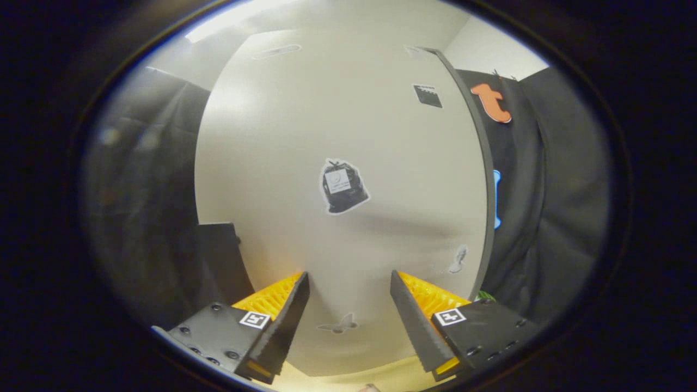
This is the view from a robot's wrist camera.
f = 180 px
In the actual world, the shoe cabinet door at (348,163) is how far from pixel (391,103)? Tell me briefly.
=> ~0.104 m
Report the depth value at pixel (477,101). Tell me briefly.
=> Somewhere near 0.561 m.
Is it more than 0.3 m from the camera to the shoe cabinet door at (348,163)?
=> no
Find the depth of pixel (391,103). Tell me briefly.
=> That's 0.174 m.
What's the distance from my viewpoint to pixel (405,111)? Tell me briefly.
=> 0.178 m or so.
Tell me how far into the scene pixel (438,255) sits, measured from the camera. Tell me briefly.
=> Estimated at 0.190 m.
